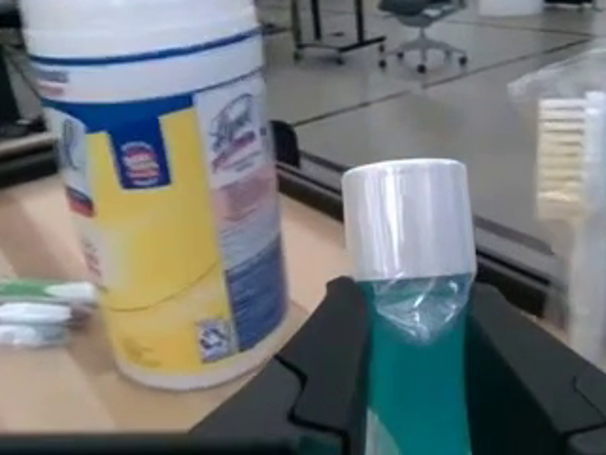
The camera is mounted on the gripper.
Point x=372, y=252 appears at a camera distance of 10.1 cm.
Of the two, point x=546, y=427 and the white cap at pixel x=408, y=221, the one nearest the camera is point x=546, y=427.
The distance from the camera to point x=153, y=250 is 30.0 cm.
The estimated depth of point x=433, y=320 from the camera is 9.7 cm.
The estimated distance from point x=153, y=250 to the white cap at pixel x=408, y=221 is 22.0 cm.
Of point x=46, y=365 and point x=471, y=365, nearest the camera position is point x=471, y=365.
By my estimate, point x=21, y=261 is 50.7 cm from the camera.
